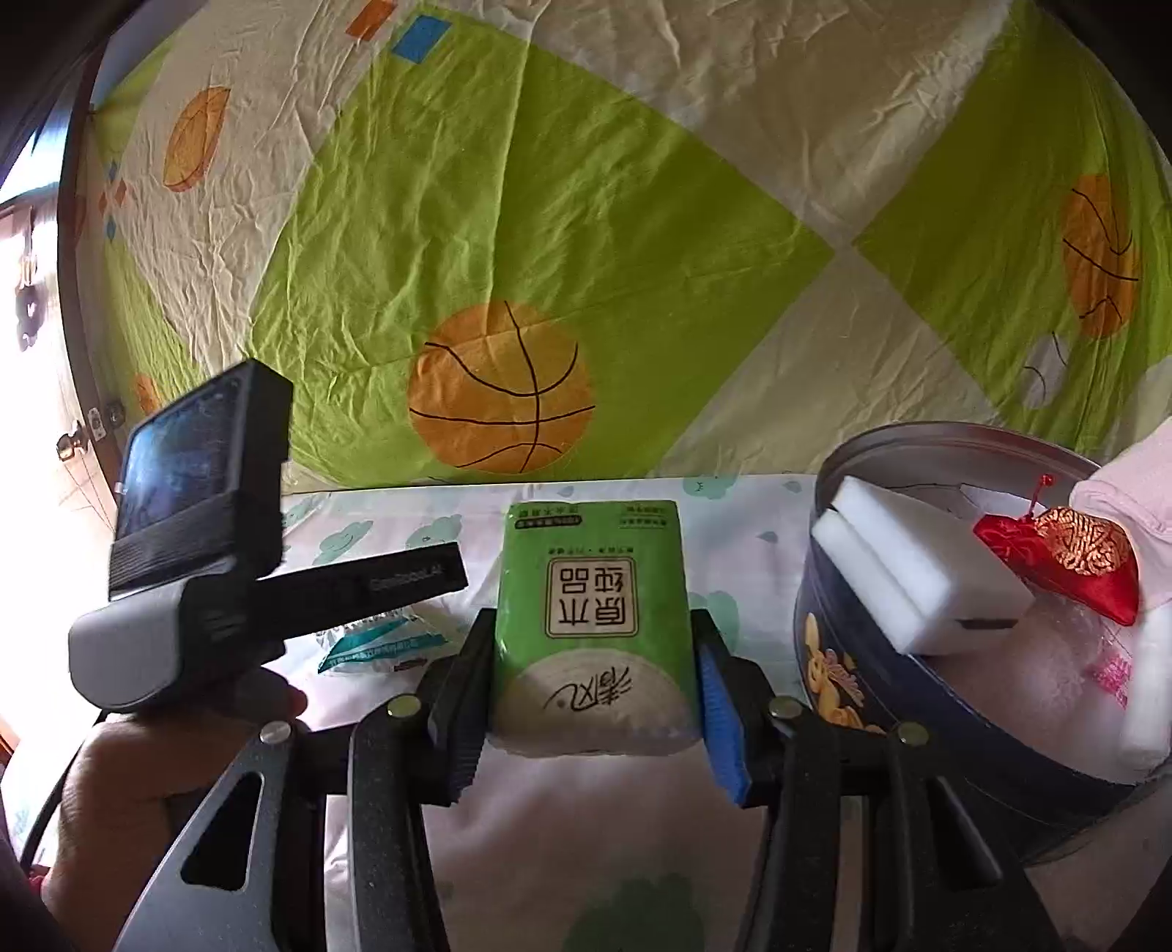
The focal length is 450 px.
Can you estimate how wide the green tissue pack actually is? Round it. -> Looks like 5 cm.
